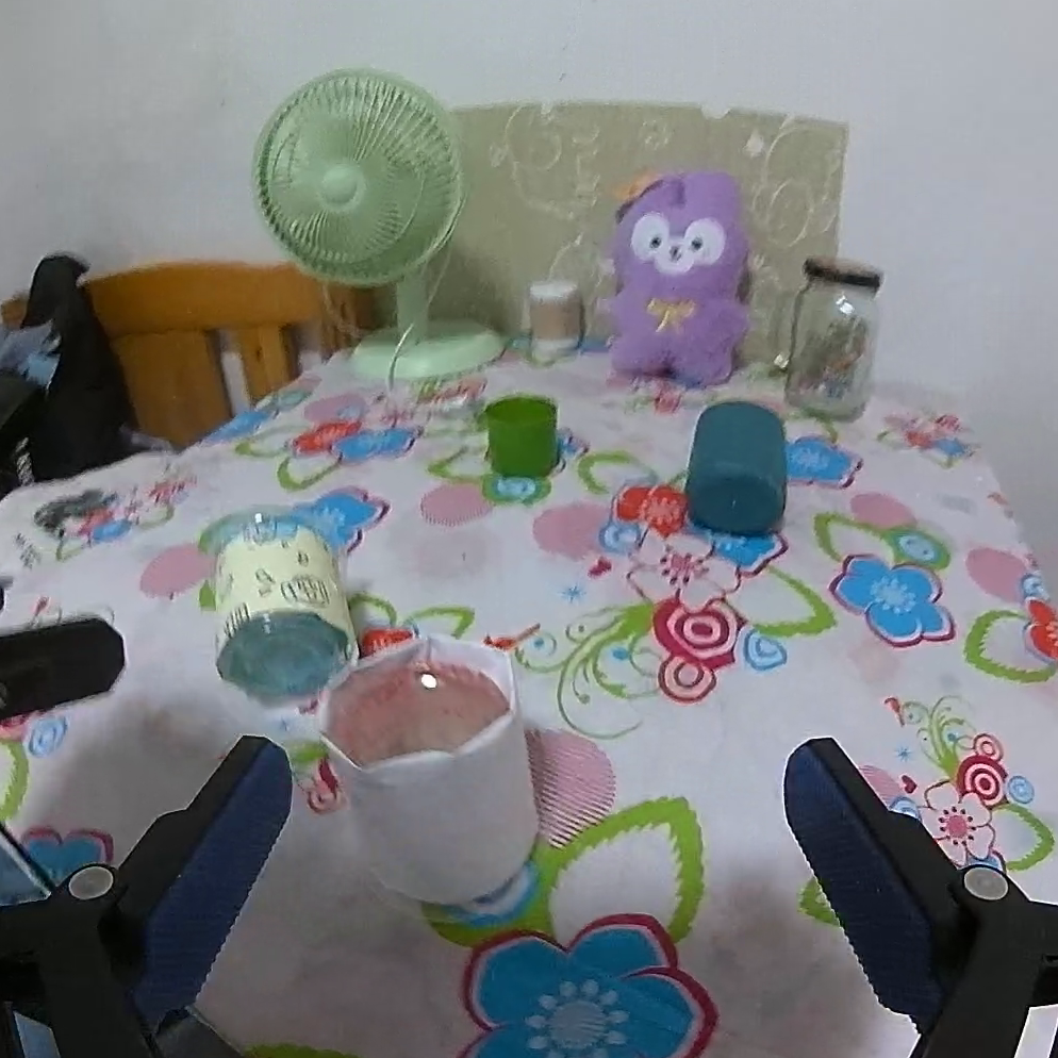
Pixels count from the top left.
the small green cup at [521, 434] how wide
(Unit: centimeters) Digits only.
5.0

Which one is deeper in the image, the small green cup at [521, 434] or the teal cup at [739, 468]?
small green cup

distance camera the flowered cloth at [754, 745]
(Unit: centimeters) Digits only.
27.1

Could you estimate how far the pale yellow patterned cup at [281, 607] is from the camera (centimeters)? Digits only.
26.8

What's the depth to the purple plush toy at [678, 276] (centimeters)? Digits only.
57.2

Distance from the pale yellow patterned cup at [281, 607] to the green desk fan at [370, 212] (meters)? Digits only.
0.422

